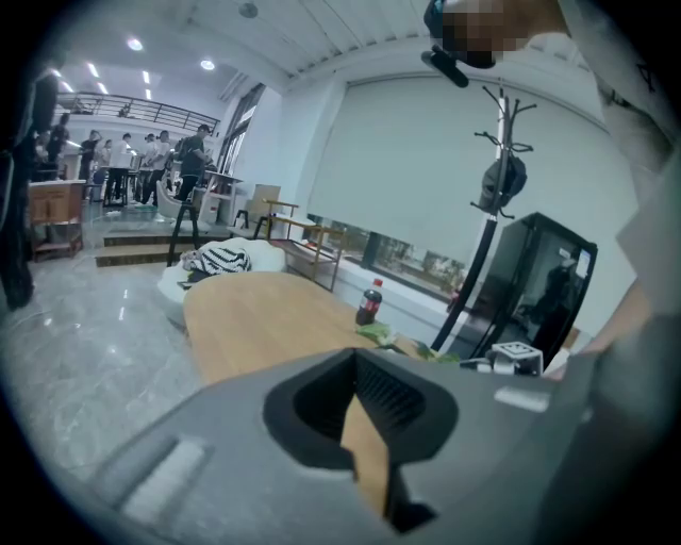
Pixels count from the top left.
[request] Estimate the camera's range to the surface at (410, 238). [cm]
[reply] Approximately 124 cm.
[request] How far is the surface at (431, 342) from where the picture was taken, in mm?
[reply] Roughly 1033 mm from the viewpoint.
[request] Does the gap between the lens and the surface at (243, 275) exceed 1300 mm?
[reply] no
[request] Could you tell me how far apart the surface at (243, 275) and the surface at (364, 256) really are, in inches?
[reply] Best guess: 44 in.
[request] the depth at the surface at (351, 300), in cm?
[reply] Approximately 133 cm.
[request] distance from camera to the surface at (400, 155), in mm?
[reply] Depth: 1189 mm.
